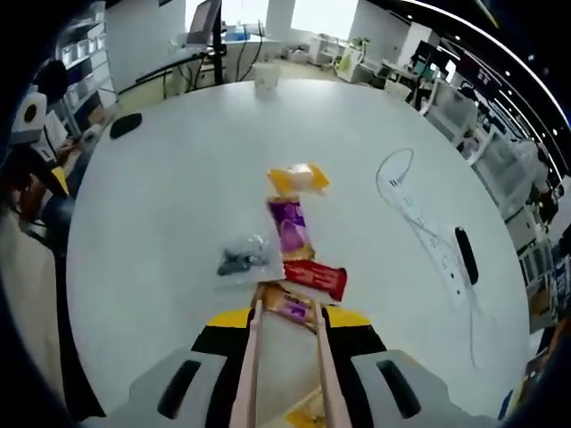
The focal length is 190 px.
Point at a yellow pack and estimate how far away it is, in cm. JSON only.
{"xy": [297, 178], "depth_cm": 24.3}
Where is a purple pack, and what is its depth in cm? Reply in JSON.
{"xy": [291, 226], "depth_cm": 20.5}
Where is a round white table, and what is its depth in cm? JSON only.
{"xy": [161, 205], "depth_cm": 21.8}
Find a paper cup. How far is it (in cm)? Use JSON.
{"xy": [266, 78], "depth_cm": 36.7}
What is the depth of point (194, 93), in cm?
39.8
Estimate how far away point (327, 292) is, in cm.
19.0
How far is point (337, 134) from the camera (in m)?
0.351
